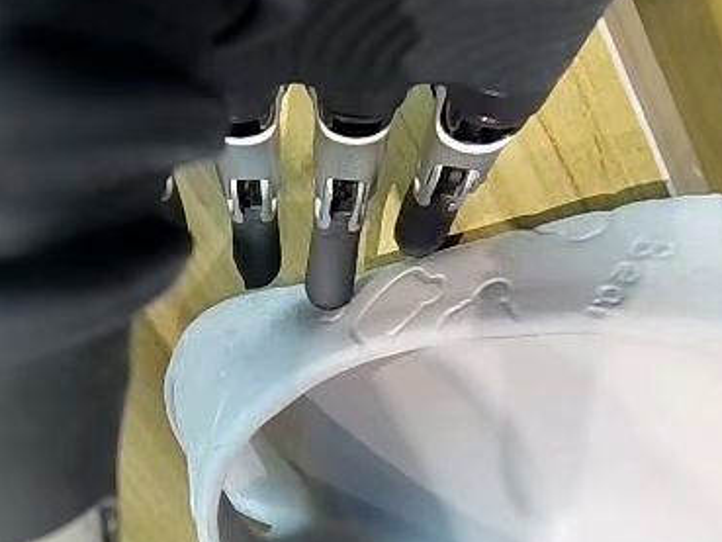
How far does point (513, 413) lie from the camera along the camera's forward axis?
0.466ft

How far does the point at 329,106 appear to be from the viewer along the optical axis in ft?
0.364

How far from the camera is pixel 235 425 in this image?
0.142 meters

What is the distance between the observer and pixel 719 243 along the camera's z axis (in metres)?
0.125

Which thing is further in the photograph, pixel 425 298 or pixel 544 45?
pixel 425 298

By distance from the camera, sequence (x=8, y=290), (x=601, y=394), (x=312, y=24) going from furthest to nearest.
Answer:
(x=601, y=394) → (x=312, y=24) → (x=8, y=290)

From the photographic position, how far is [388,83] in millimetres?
79

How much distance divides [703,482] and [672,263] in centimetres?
4.6

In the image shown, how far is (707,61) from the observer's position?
192mm

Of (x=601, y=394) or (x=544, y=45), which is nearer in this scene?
(x=544, y=45)

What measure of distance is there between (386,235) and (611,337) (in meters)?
0.059

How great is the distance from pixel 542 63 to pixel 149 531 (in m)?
0.237

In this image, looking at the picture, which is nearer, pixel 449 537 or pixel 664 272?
pixel 664 272

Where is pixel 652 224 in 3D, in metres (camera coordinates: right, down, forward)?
(0.061, -0.010, 0.133)

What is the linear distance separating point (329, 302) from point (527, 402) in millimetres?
52

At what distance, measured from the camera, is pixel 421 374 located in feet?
0.486

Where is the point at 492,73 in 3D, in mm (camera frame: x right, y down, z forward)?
(17, -26, 82)

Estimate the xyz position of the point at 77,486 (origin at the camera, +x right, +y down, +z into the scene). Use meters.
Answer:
(-0.026, 0.019, 0.050)

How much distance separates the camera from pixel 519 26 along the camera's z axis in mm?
74

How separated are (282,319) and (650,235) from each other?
0.280 ft

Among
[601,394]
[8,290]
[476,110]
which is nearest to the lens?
[8,290]

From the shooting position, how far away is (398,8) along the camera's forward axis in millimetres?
67
